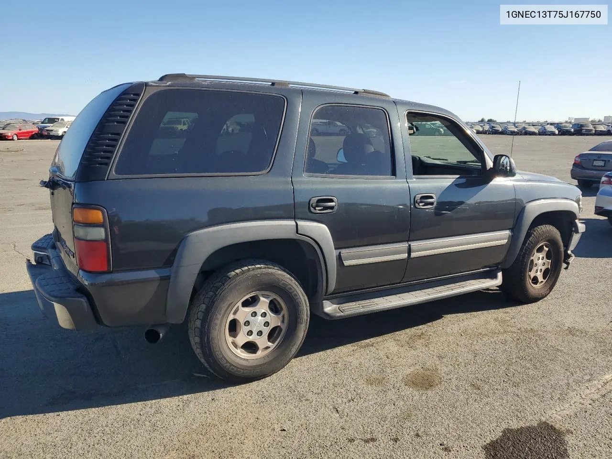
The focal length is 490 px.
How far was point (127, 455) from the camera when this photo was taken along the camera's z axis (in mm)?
2613

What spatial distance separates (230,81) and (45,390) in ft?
7.82

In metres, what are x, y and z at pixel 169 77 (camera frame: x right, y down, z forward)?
(-0.89, -0.99, 3.21)

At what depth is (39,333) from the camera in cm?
404

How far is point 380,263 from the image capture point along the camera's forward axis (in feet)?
12.3

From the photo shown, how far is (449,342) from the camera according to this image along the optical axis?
4.04m

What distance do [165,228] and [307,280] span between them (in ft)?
4.05

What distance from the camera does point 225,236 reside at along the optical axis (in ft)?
10.1

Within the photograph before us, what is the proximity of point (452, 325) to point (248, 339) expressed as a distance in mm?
1994

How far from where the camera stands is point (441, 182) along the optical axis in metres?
4.04

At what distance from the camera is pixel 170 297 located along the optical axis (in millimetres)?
3031

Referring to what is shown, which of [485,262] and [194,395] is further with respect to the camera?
[485,262]

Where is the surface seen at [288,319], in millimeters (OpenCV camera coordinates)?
(-125, 628, 3443)

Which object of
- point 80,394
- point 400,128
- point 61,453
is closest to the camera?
point 61,453

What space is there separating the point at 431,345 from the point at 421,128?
6.17ft

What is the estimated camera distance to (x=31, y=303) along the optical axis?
4625mm

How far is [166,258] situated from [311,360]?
1.40 meters

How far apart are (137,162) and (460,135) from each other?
285 cm

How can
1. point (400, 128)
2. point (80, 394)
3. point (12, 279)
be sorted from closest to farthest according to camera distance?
point (80, 394)
point (400, 128)
point (12, 279)

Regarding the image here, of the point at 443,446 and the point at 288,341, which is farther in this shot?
the point at 288,341

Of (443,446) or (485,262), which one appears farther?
(485,262)

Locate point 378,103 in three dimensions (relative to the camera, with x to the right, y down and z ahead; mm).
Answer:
(569, -986, 3883)

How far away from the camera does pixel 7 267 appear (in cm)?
566
